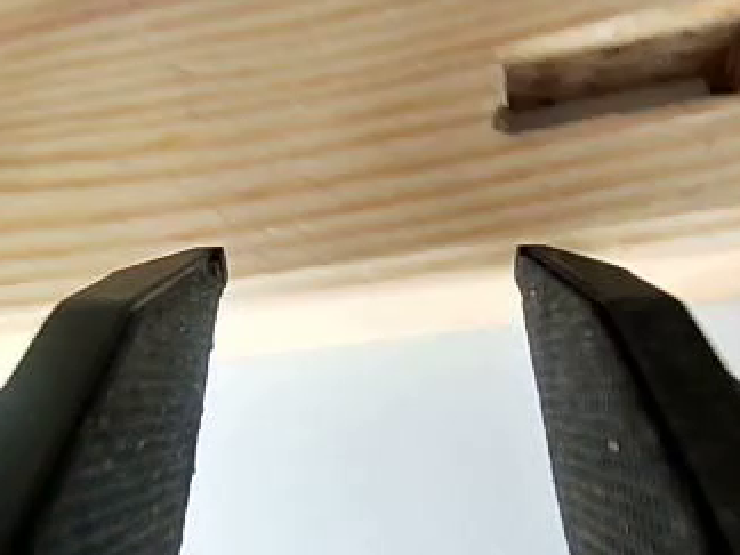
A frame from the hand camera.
| the surface at <540, 227> range from camera | 10 centimeters |
| range the surface at <10, 131> to the surface at <672, 222> | 11 centimeters |
| nearer the camera, the surface at <192, 407> or the surface at <90, 1> | The surface at <192, 407> |
| the surface at <501, 247> or the surface at <10, 131> in front | The surface at <501, 247> |
| est. distance the surface at <501, 247> to the surface at <588, 65> | 3 centimeters |
| the surface at <588, 65> z-depth | 11 centimeters |
| measured depth of the surface at <672, 222> | 9 centimeters |
